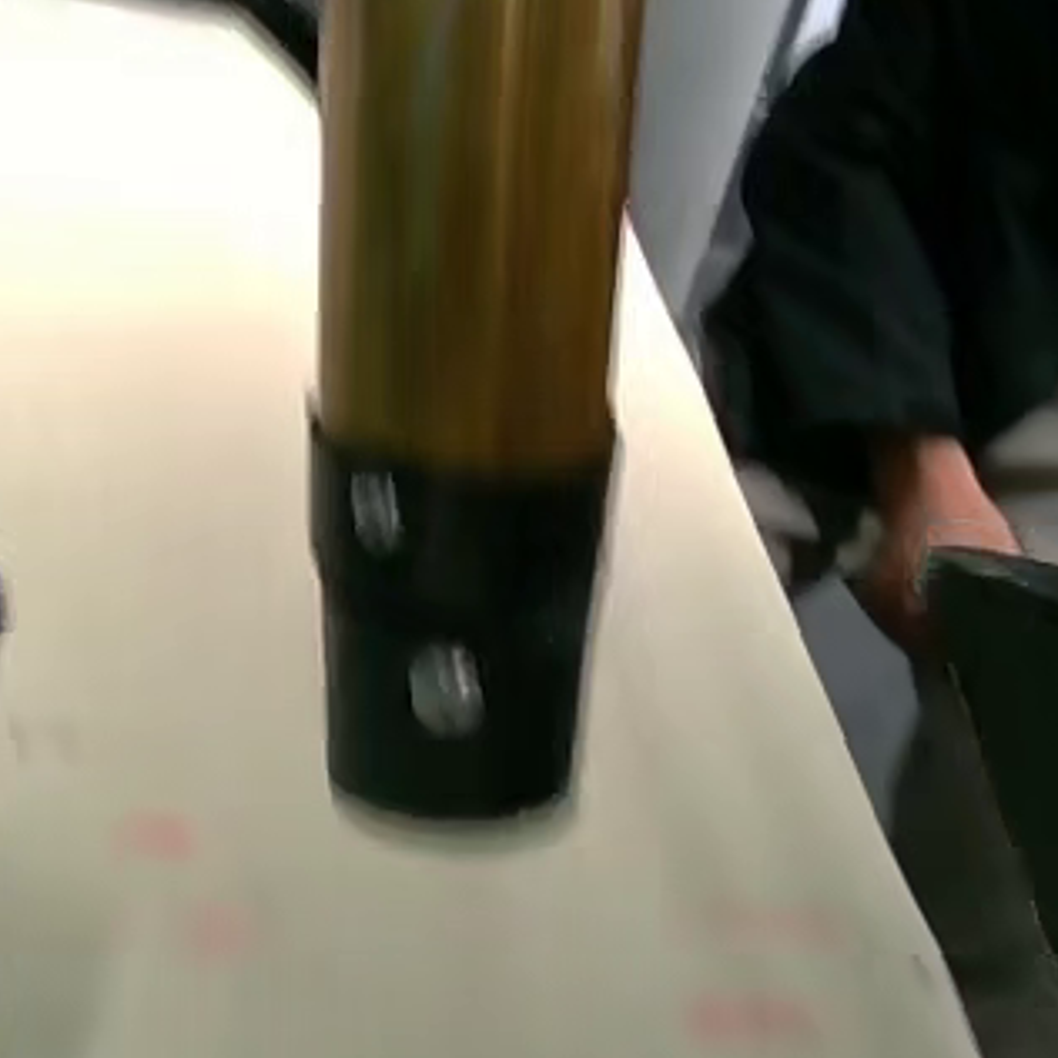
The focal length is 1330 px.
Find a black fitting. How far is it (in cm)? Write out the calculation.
Location: (460, 580)
Opposite edges: (327, 619), (588, 640)
Size in the image = √((588 − 327)² + (640 − 619)²) = 262 px
Real size ≈ 2.0 cm
Depth = focal length × real size ÷ size in the image = 1330 × 2.0 ÷ 262 = 10.2 cm
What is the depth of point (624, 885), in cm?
21.8
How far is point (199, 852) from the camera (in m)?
0.210
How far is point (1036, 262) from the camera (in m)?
0.776
